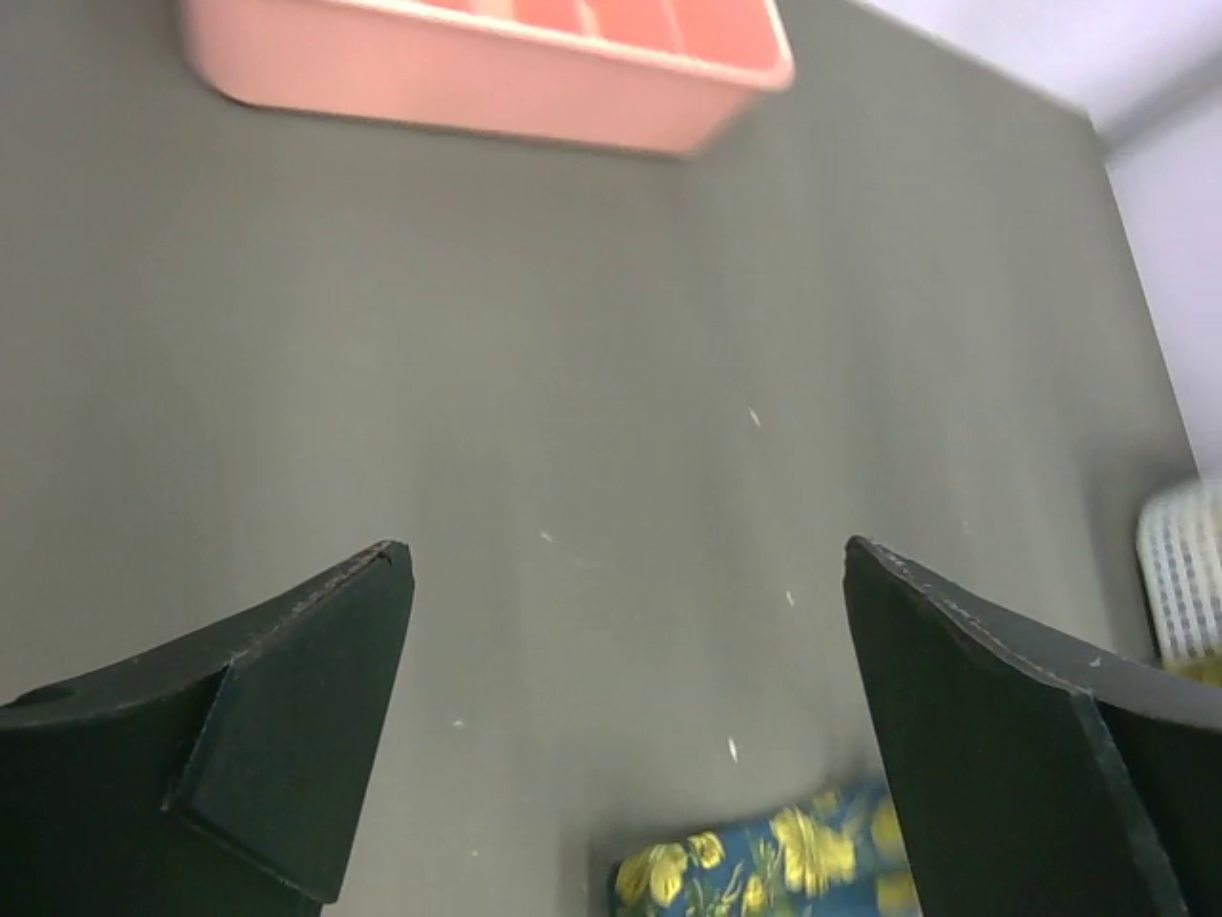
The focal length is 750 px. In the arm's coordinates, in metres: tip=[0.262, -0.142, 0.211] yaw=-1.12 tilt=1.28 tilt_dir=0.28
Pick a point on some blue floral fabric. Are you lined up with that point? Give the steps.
Blue floral fabric: at (825, 858)
Where the gripper would land, going straight down: (405, 654)
Gap right in the picture: about 0.219 m
Gap up in the picture: about -0.089 m
Picture right, in the arm's axes = (cos(yaw), sin(yaw)) = (cos(-1.12), sin(-1.12)) = (0.436, -0.900)
Picture up, in the arm's axes = (-sin(yaw), cos(yaw)) = (0.900, 0.436)
Move = gap right * picture right + gap up * picture up = 0.219 * (0.436, -0.900) + (-0.089) * (0.900, 0.436) = (0.015, -0.236) m
Goal = tip + move = (0.262, -0.142) + (0.015, -0.236) = (0.277, -0.378) m
Distance to move = sqrt(0.015^2 + (-0.236)^2) = 0.236 m
Lined up (within 0.02 m)? 0.236 >= 0.02, so no
